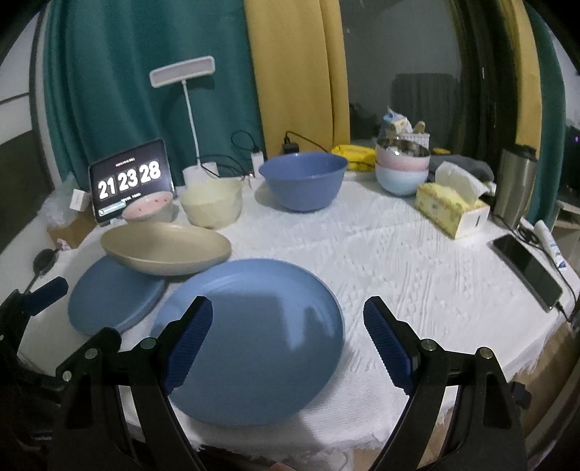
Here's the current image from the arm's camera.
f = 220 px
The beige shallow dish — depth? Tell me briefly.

The camera is separated from the beige shallow dish by 319 mm.

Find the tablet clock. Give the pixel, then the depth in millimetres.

(131, 179), 473 mm

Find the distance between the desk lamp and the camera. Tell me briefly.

The camera is separated from the desk lamp by 359 mm.

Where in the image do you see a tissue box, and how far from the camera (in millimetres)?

(451, 207), 274 mm

